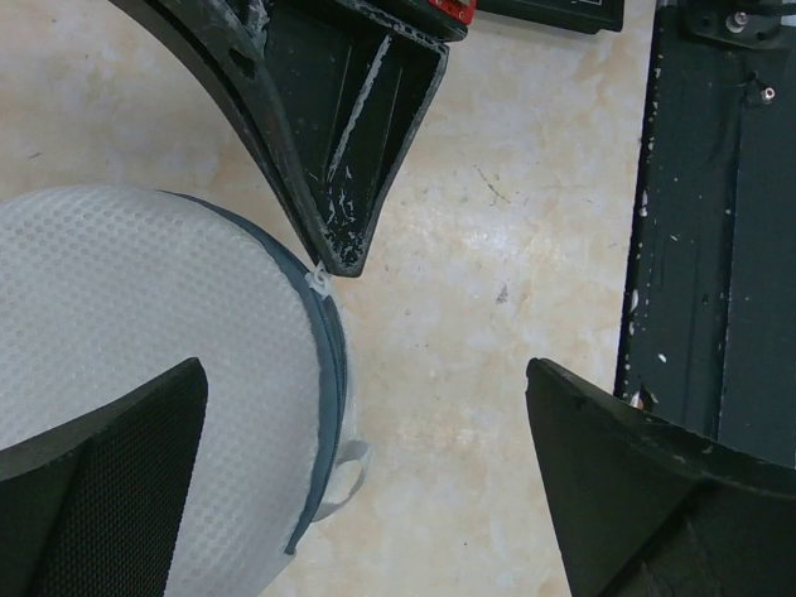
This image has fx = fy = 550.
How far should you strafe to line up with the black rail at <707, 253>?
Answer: 22.0 cm right
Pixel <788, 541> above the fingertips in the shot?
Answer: no
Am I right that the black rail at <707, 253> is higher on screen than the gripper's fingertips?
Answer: yes
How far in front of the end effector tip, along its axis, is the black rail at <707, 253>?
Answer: ~17.0 cm
